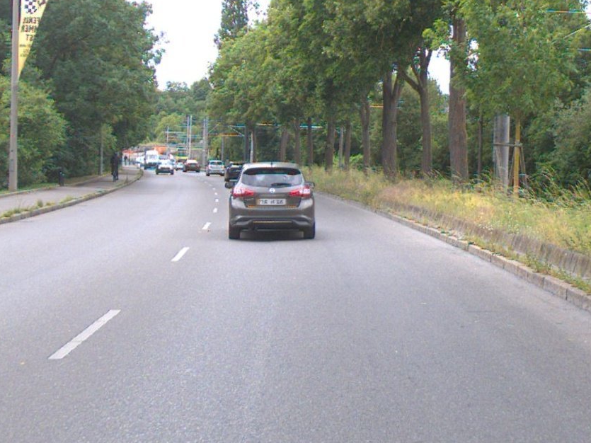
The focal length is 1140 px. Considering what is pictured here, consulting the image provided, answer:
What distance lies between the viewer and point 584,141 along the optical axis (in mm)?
61496

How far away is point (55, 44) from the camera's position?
7059 cm

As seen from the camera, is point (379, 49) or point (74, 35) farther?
point (74, 35)

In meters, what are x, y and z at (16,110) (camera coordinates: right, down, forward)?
(-10.58, -4.06, 43.92)

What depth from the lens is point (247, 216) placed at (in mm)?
22220

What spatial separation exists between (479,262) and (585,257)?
3470 millimetres

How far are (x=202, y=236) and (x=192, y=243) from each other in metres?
2.20

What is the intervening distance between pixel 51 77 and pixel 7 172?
58.2 ft

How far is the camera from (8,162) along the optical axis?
46.6m

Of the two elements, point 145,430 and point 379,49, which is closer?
point 145,430

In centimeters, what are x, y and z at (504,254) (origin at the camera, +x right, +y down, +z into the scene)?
(321, 49, 1749)

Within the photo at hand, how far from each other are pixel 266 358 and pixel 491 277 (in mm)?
6915

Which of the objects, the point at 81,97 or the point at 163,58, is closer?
the point at 81,97

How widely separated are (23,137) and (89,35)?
1547 centimetres

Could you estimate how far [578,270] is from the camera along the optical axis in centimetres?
1449

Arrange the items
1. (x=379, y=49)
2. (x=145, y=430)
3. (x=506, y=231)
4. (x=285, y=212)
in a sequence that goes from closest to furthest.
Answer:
1. (x=145, y=430)
2. (x=506, y=231)
3. (x=285, y=212)
4. (x=379, y=49)

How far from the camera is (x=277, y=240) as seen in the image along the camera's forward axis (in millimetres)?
23086

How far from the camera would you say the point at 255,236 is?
24.4m

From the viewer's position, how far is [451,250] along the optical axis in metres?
20.0

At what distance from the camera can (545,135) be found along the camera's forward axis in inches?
2649

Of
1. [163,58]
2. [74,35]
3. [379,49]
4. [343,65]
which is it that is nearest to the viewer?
[379,49]

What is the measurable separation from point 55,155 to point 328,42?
23866 millimetres

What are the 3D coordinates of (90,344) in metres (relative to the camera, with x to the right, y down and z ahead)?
(-1.70, 0.98, 9.71)
